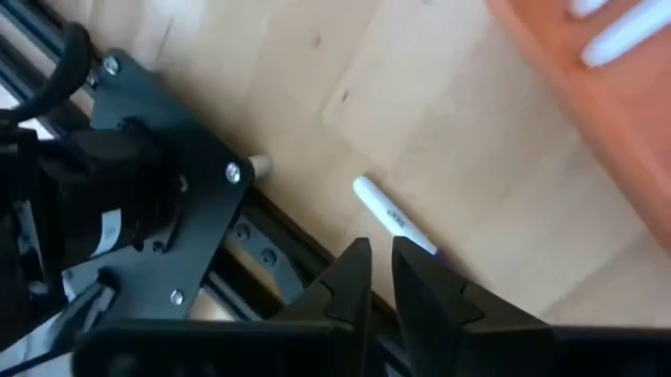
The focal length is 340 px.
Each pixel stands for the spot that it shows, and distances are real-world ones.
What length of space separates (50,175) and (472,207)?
0.606 ft

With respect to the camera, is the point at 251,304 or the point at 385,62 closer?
the point at 385,62

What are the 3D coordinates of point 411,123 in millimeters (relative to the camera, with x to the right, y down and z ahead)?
(35, -33, 163)

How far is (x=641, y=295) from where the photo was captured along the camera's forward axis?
0.13m

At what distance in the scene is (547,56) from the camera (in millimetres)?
131

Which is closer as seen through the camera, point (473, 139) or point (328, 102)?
point (473, 139)

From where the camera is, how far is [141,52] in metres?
0.24

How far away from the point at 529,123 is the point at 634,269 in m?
0.07

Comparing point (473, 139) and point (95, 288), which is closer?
point (473, 139)

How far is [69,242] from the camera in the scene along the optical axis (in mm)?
150

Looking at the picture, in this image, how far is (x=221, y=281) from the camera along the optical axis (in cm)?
21.6

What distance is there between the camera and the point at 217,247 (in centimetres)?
20.2

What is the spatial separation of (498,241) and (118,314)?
266mm

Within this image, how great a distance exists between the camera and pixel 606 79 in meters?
0.12

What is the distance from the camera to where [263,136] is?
0.21 metres

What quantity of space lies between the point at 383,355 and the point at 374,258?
0.05 m

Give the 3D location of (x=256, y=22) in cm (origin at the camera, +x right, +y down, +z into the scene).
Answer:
(-4.7, -9.6, 19.1)

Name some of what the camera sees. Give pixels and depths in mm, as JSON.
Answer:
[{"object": "white marker", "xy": [393, 214], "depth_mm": 172}]
